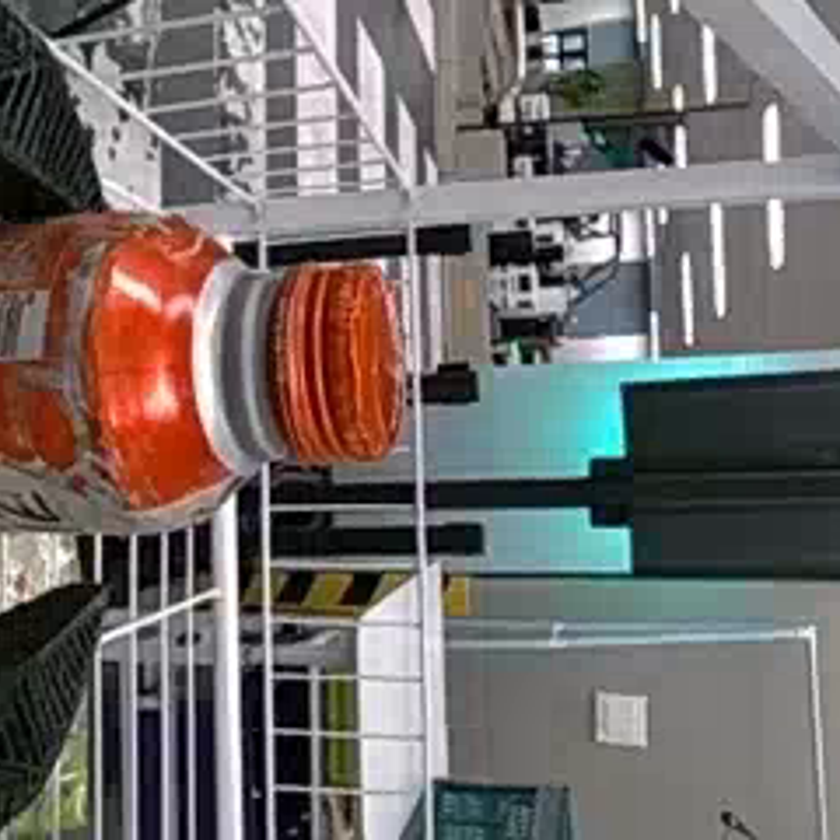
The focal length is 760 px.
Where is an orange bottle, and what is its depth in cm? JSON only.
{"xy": [5, 376], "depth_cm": 12.5}
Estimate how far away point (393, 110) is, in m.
4.822
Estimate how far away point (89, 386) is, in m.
0.123
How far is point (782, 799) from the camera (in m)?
1.754
